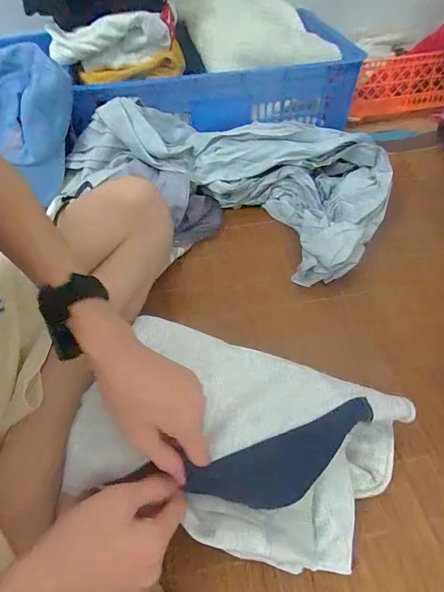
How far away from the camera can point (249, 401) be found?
1.217 feet

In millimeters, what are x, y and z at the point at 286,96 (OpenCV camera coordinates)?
(137, -423, 751)

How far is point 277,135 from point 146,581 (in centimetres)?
63.2

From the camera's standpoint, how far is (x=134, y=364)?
29.9 centimetres

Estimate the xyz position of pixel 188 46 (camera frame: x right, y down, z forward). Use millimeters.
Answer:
(-82, -609, 862)

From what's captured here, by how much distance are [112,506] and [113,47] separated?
0.824 metres

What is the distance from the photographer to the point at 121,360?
0.295m

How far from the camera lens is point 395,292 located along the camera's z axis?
1.886ft

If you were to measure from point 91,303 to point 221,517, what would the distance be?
0.772 feet

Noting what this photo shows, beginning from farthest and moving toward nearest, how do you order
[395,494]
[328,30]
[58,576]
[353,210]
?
[328,30]
[353,210]
[395,494]
[58,576]

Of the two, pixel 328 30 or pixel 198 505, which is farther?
pixel 328 30

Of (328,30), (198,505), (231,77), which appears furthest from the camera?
(328,30)

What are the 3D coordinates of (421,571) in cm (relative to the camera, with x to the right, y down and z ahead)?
(20.4, 28.2, 36.1)

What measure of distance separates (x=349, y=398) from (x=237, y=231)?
37.0 centimetres

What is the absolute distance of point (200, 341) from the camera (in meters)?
0.435

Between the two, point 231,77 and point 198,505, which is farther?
point 231,77

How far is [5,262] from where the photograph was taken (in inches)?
17.23

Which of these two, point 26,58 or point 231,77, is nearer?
point 26,58

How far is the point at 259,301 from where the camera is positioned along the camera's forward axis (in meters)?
0.575

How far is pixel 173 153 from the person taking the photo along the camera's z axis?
0.636m

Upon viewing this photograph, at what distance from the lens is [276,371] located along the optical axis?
1.336 ft

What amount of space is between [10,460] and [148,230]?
313mm

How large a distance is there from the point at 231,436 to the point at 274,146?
1.652ft
